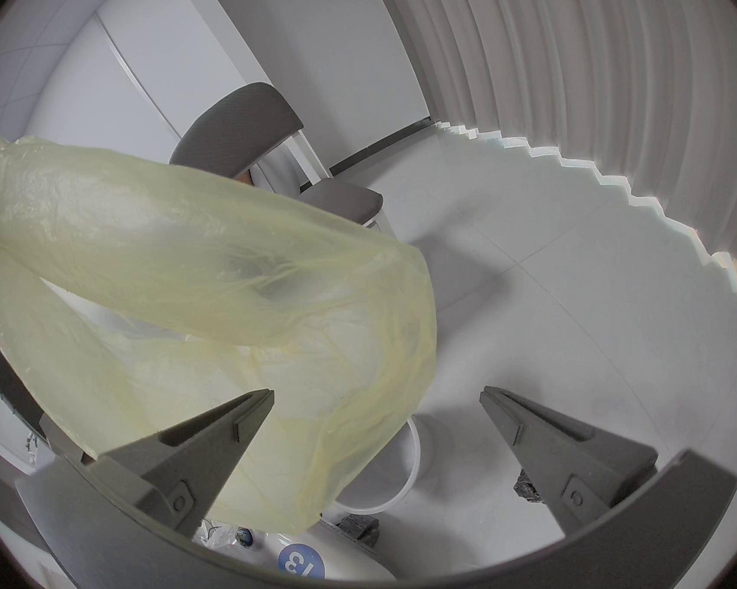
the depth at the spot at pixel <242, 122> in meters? The depth is 0.470 m.
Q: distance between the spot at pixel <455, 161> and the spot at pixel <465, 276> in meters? Somewhere around 0.924 m.
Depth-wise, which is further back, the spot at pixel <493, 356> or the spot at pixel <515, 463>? That would be the spot at pixel <493, 356>.
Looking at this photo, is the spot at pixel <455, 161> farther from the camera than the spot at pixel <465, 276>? Yes
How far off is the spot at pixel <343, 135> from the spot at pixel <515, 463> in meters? It's about 2.299 m.
